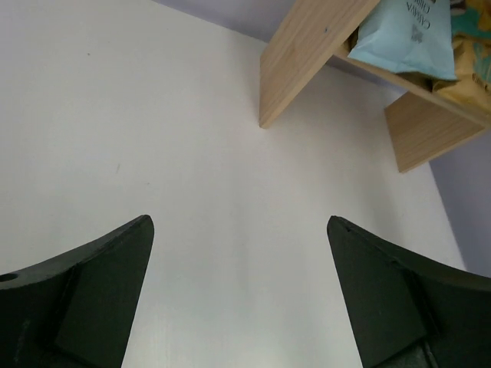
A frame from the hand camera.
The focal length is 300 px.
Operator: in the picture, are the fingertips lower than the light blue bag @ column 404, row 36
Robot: Yes.
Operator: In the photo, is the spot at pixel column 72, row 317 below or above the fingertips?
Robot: Below.
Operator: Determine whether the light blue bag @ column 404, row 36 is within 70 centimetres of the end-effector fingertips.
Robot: Yes.
